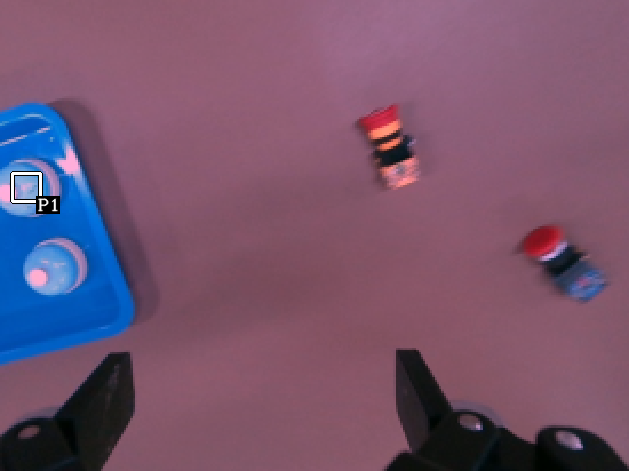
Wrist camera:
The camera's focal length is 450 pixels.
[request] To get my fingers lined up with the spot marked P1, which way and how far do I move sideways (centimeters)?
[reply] For the spot marked P1: 26.3 centimeters to the left.
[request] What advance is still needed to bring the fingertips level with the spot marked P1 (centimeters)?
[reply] Close to 30.4 centimeters.
